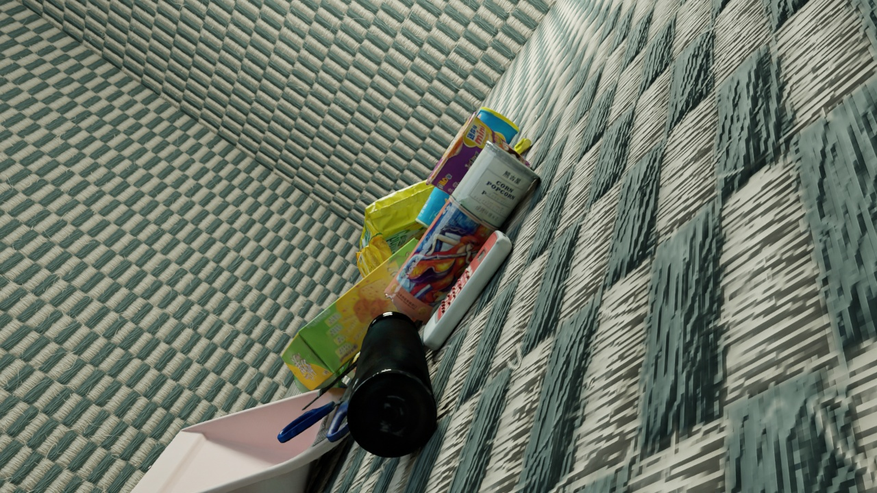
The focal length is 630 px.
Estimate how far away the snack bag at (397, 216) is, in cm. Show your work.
Edge pixels: (360, 246), (434, 187)
Physical size across the view ~ 17.7 cm
Size in pixels = sqrt((434 - 360)**2 + (246 - 187)**2) = 95 px
Distance from the camera = focal length * physical size / size in pixels = 630 * 17.7 / 95 = 117.4 cm
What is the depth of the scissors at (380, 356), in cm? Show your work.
Edge pixels: (302, 409), (430, 384)
Physical size across the view ~ 17.0 cm
Size in pixels = sqrt((430 - 302)**2 + (409 - 384)**2) = 130 px
Distance from the camera = focal length * physical size / size in pixels = 630 * 17.0 / 130 = 82.4 cm
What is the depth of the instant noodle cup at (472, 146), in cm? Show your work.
Edge pixels: (501, 114), (445, 193)
Physical size across the view ~ 12.1 cm
Size in pixels = sqrt((501 - 445)**2 + (193 - 114)**2) = 97 px
Distance from the camera = focal length * physical size / size in pixels = 630 * 12.1 / 97 = 78.6 cm
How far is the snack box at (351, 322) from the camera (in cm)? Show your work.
Edge pixels: (418, 240), (289, 368)
Physical size across the view ~ 24.8 cm
Size in pixels = sqrt((418 - 289)**2 + (368 - 240)**2) = 182 px
Distance from the camera = focal length * physical size / size in pixels = 630 * 24.8 / 182 = 85.8 cm
